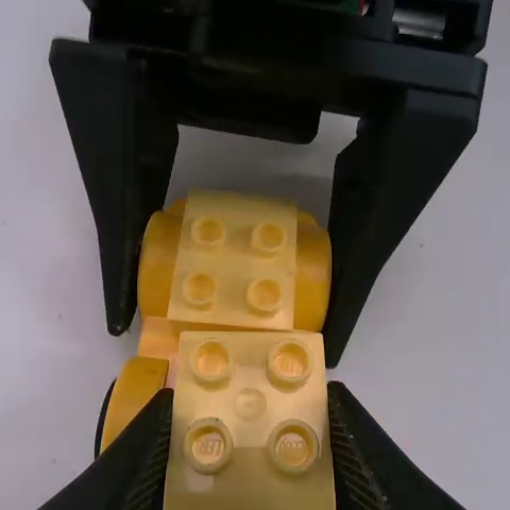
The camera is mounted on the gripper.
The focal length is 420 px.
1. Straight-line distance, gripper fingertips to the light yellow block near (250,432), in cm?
1.5 cm.
